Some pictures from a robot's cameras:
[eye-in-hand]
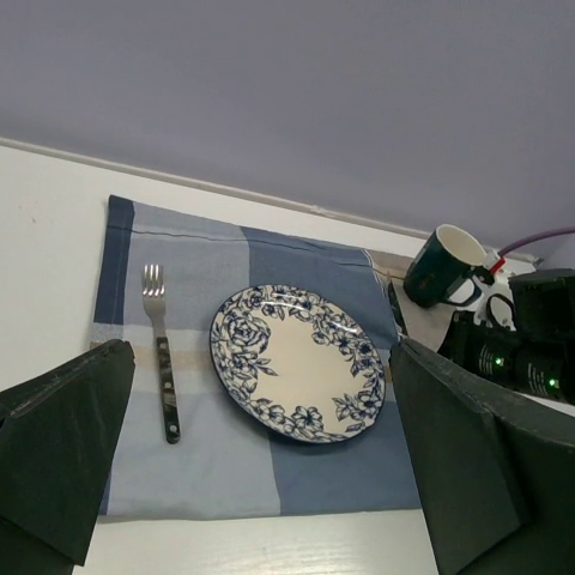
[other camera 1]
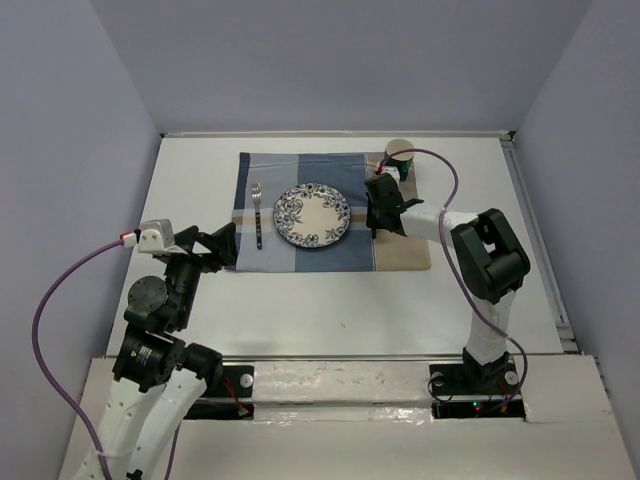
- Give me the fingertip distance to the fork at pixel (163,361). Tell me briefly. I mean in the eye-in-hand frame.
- The fork at pixel (163,361) is located 13.9in from the end effector's fingertips.
